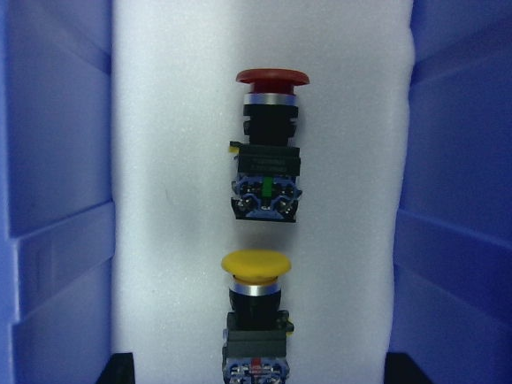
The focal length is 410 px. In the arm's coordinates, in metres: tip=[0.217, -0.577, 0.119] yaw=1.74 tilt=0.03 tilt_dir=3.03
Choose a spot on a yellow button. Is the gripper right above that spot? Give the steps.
Yellow button: pixel (253, 265)
Spot straight below the gripper: (254, 309)
Offset right in the picture ≈ -0.001 m
Offset up in the picture ≈ 0.024 m
Picture right, in the arm's axes = (cos(yaw), sin(yaw)) = (cos(1.74), sin(1.74)) = (-0.168, 0.986)
Picture up, in the arm's axes = (-sin(yaw), cos(yaw)) = (-0.986, -0.168)
Move = offset right × picture right + offset up × picture up = -0.001 × (-0.168, 0.986) + 0.024 × (-0.986, -0.168) = (-0.023, -0.005) m
New position = tip + move = (0.217, -0.577) + (-0.023, -0.005) = (0.194, -0.582) m
Length of the move = √((-0.023)² + (-0.005)²) = 0.024 m
Lined up (within 0.02 m)? 0.024 ≥ 0.02, so no
